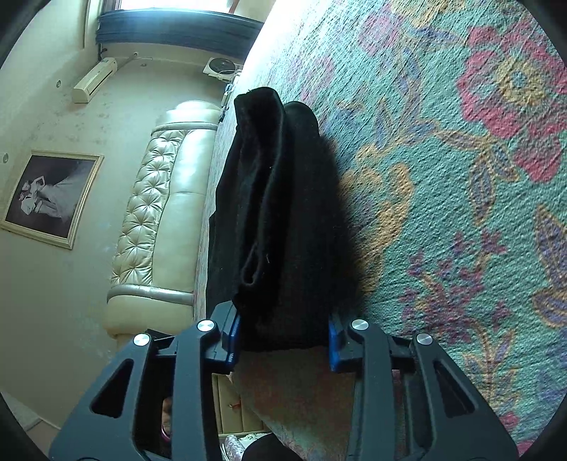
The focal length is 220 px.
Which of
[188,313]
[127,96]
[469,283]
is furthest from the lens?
[127,96]

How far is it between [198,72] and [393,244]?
131.35 inches

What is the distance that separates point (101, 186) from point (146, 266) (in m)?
1.016

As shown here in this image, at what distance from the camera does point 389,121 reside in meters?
0.110

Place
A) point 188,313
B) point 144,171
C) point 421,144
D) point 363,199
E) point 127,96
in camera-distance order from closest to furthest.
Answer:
point 421,144
point 363,199
point 188,313
point 144,171
point 127,96

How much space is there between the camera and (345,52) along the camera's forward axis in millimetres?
151

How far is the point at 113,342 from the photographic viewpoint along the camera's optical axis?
41.08 inches

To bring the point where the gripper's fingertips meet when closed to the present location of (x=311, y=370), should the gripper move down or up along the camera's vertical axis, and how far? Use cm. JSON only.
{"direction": "down", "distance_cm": 7.2}

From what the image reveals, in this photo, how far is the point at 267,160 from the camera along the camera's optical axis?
0.133m

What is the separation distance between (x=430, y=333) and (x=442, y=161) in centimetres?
7.8

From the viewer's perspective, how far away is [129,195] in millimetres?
1469

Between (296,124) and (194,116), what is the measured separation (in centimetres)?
188.7

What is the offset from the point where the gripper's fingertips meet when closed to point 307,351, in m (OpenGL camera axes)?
(0.016, -0.059, -0.022)

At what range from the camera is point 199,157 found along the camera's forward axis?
1.461 meters

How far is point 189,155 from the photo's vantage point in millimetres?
1454

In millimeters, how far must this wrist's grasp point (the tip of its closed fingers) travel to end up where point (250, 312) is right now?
29

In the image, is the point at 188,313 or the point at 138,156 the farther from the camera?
the point at 138,156

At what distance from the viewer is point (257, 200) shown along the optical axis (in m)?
0.132

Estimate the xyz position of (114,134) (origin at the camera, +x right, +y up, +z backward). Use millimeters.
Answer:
(-1753, 977, -1578)

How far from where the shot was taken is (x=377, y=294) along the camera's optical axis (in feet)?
0.351

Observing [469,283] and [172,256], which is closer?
[469,283]

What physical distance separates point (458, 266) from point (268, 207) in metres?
0.097

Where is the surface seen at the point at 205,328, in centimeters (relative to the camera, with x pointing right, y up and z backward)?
(-3.2, -4.0, -7.8)

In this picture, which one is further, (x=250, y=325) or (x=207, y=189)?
(x=207, y=189)

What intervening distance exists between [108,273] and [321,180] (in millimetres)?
1779

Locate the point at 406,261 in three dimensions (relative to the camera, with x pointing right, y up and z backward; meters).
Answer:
(0.059, -0.016, -0.093)

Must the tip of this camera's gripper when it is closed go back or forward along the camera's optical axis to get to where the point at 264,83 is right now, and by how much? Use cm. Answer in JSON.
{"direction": "forward", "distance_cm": 31.5}
